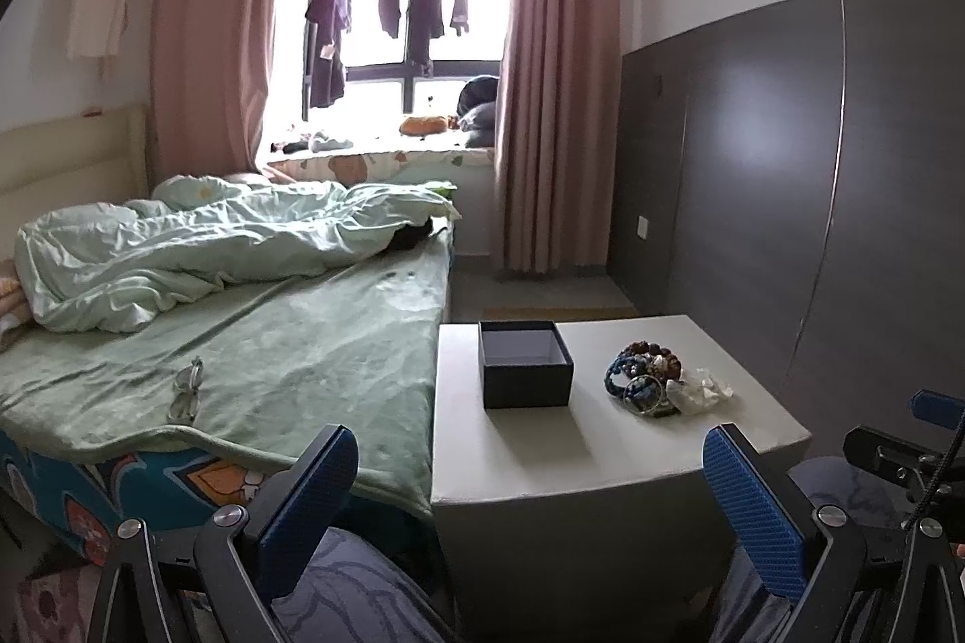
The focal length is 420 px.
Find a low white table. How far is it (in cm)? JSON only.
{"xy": [592, 443], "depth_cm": 41.1}
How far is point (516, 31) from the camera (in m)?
1.534
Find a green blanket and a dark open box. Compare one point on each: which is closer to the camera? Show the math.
Green blanket: at (276, 356), depth ≈ 51.6 cm
Dark open box: at (524, 366), depth ≈ 44.3 cm
Depths: 44.3 < 51.6
Closer: dark open box
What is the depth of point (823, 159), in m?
0.680
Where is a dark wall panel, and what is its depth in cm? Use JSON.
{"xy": [861, 188], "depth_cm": 58.5}
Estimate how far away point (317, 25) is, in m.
1.684
